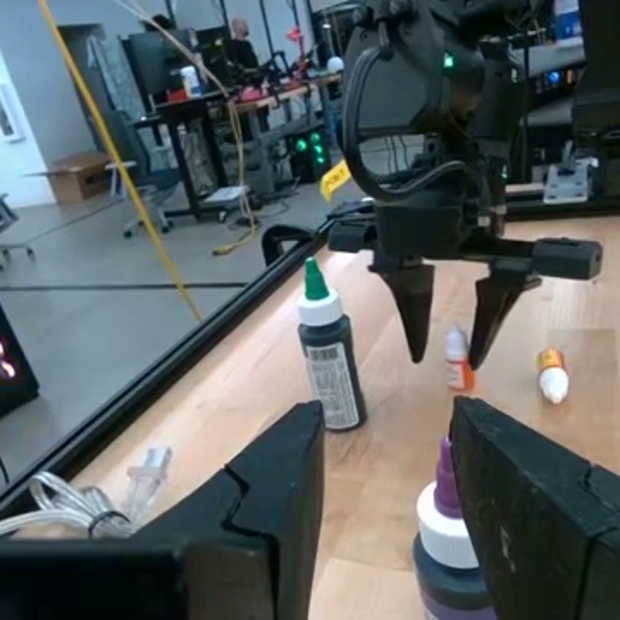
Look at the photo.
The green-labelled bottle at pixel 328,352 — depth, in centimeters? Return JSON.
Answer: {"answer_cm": 35.9}
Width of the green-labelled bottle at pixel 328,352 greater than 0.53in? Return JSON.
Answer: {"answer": true}
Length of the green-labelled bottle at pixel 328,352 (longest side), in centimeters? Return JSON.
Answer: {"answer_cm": 12.1}
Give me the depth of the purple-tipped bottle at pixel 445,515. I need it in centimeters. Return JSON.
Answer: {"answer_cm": 21.4}
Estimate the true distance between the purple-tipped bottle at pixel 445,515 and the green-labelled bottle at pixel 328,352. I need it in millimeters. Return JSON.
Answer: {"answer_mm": 162}
